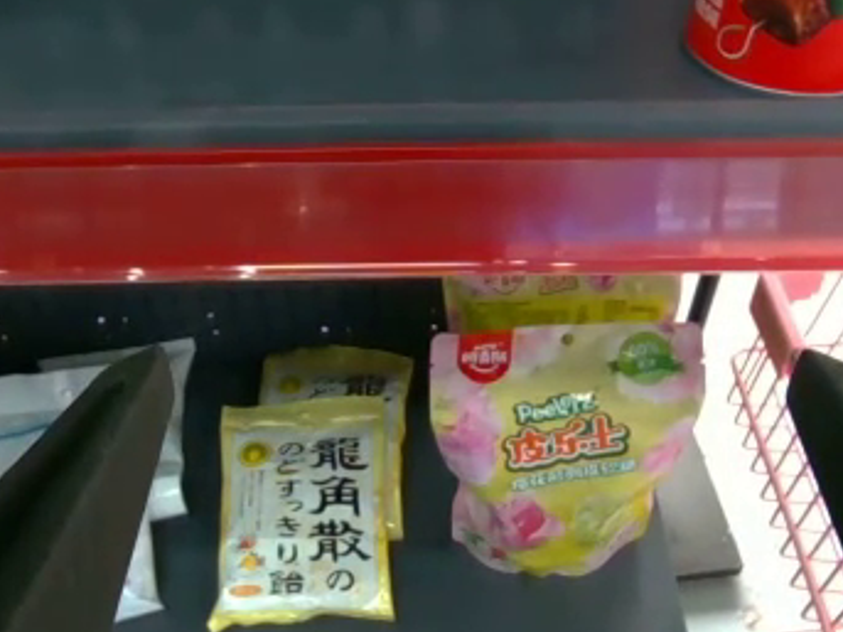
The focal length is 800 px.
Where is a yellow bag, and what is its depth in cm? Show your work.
Position in the image: (305, 554)
Opposite edges: (222, 518), (382, 511)
Apparent span = sqrt((382 - 222)^2 + (518 - 511)^2) = 160 px
Physical span: about 12.5 cm
Distance = focal length * physical span / apparent span = 800 * 12.5 / 160 = 62.5 cm
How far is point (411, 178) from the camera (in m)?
0.244
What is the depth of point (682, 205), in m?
0.254
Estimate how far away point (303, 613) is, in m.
0.595
